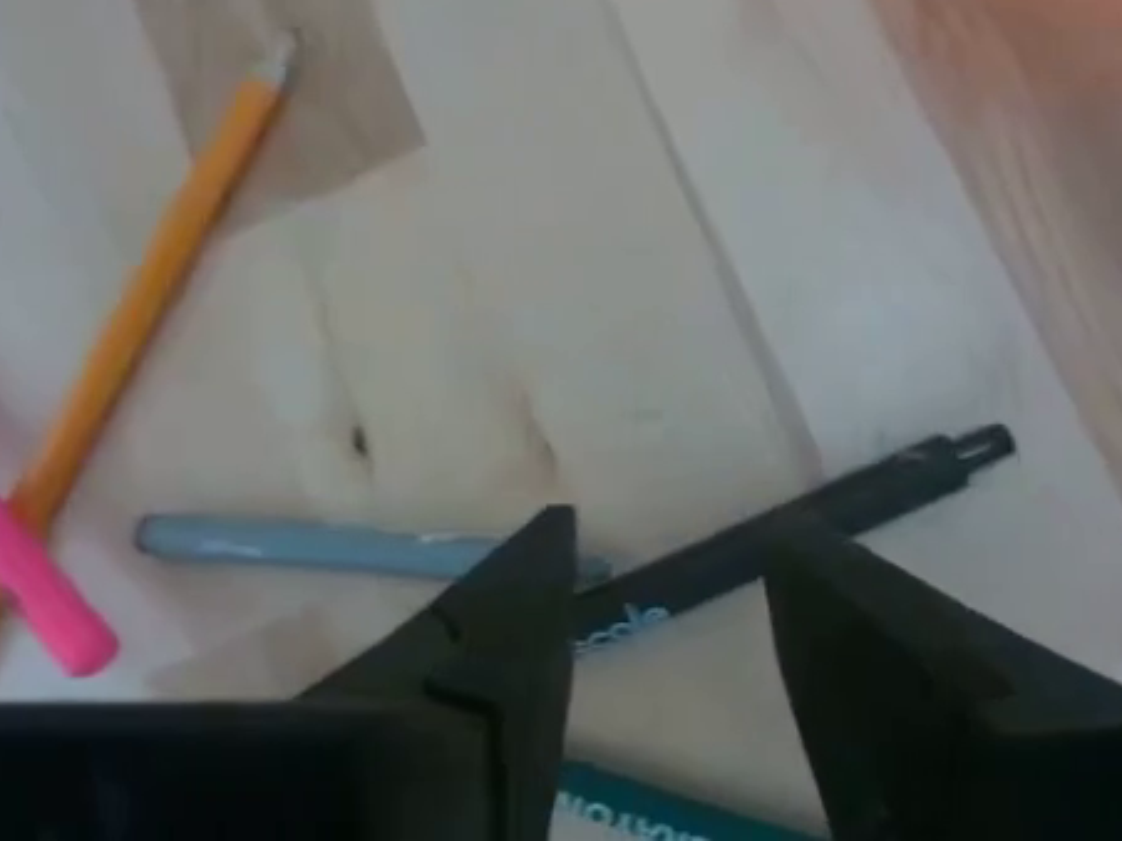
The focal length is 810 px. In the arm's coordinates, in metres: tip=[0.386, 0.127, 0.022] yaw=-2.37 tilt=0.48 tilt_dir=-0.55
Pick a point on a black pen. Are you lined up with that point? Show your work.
Black pen: pixel (872, 492)
Going straight down, the gripper lands at: (681, 524)
Offset right in the picture ≈ 0.032 m
Offset up in the picture ≈ 0.006 m
Picture right, in the arm's axes = (cos(yaw), sin(yaw)) = (cos(-2.37), sin(-2.37)) = (-0.717, -0.697)
Picture up, in the arm's axes = (-sin(yaw), cos(yaw)) = (0.697, -0.717)
Move = offset right · picture right + offset up · picture up = 0.032 · (-0.717, -0.697) + 0.006 · (0.697, -0.717) = (-0.019, -0.027) m
Goal = tip + move = (0.386, 0.127) + (-0.019, -0.027) = (0.367, 0.100) m
Length of the move = √((-0.019)² + (-0.027)²) = 0.033 m
Lined up (within 0.02 m)? 0.033 ≥ 0.02, so no
